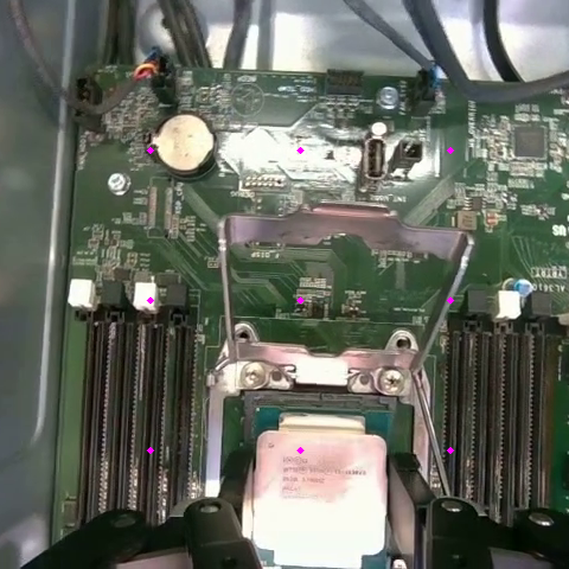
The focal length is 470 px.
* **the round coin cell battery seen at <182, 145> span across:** 2.1 cm
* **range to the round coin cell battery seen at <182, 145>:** 16.1 cm
